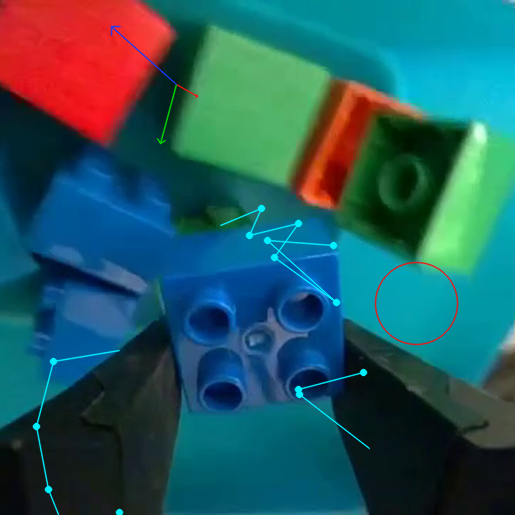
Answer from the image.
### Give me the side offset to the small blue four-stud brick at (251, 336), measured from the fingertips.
Left 0.4 cm.

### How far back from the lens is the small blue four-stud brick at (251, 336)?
8.7 cm.

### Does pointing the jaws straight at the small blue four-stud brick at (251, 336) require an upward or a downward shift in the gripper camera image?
Up.

